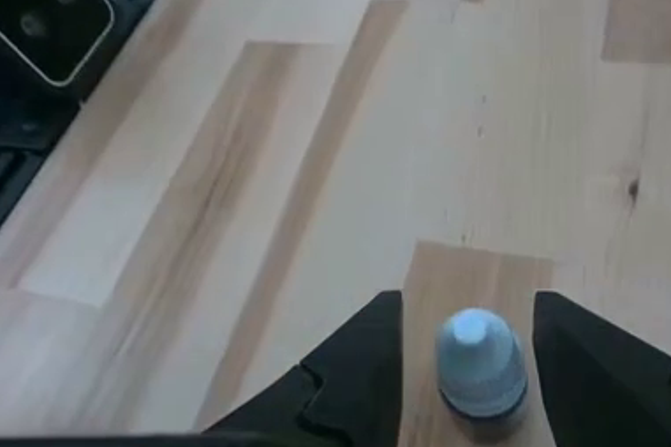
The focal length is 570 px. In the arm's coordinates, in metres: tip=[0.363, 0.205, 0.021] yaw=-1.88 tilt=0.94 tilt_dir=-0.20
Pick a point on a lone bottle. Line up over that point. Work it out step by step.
Lone bottle: pixel (478, 361)
Going straight down, the gripper lands at: (468, 312)
Offset right in the picture ≈ 0.001 m
Offset up in the picture ≈ -0.011 m
Picture right, in the arm's axes = (cos(yaw), sin(yaw)) = (cos(-1.88), sin(-1.88)) = (-0.304, -0.953)
Picture up, in the arm's axes = (-sin(yaw), cos(yaw)) = (0.953, -0.304)
Move = offset right * picture right + offset up * picture up = 0.001 * (-0.304, -0.953) + (-0.011) * (0.953, -0.304) = (-0.011, 0.002) m
Goal = tip + move = (0.363, 0.205) + (-0.011, 0.002) = (0.352, 0.207) m
Distance to move = sqrt((-0.011)^2 + 0.002^2) = 0.011 m
Already lined up (within 0.02 m)? 0.011 < 0.02, so yes
